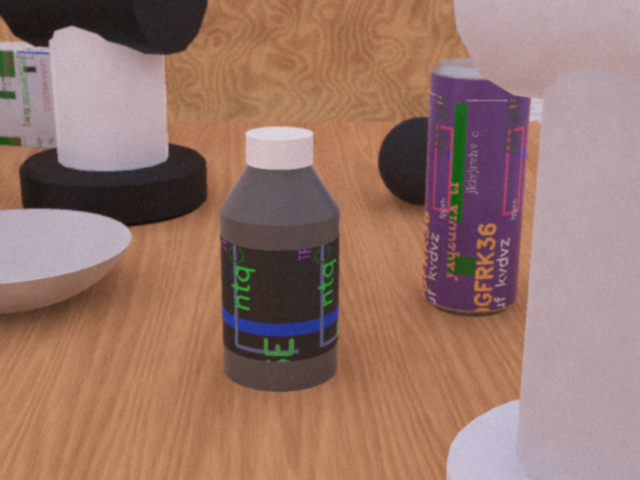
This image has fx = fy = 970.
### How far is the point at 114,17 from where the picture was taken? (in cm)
64.4

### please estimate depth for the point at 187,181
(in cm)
70.3

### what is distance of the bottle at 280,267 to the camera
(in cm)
42.4

